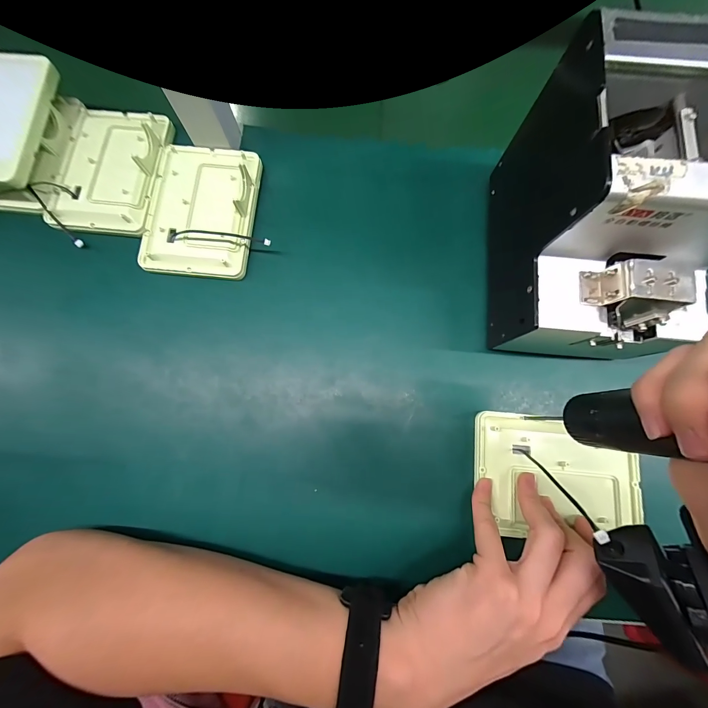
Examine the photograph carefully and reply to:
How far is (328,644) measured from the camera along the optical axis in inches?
7.36

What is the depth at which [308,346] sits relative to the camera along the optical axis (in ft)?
0.97

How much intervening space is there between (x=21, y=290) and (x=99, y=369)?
21.6 centimetres

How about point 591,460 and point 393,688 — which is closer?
point 393,688

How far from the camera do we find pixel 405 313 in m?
0.30

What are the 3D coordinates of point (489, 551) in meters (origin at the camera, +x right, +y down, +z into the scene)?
(0.092, 0.133, 0.208)

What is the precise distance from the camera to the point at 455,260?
1.001 feet

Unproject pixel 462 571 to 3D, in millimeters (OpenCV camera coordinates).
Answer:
(72, 144, 204)

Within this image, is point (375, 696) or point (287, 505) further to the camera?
point (287, 505)

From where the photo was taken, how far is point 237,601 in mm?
200

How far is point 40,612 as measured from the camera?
0.576 feet

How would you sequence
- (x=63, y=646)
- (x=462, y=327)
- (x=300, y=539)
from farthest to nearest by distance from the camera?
(x=462, y=327)
(x=300, y=539)
(x=63, y=646)

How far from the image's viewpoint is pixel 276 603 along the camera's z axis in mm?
201

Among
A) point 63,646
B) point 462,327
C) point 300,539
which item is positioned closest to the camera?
point 63,646

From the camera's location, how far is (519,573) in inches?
7.88

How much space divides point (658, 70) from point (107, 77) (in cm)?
52.5

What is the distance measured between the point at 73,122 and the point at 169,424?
1.107 feet

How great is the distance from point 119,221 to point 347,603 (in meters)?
0.38

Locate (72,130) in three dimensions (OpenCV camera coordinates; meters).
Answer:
(-0.292, -0.232, 0.320)

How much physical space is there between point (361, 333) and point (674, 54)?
259 millimetres

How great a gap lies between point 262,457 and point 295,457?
0.03 meters

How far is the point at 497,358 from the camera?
0.947ft

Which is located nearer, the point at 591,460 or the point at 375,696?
the point at 375,696
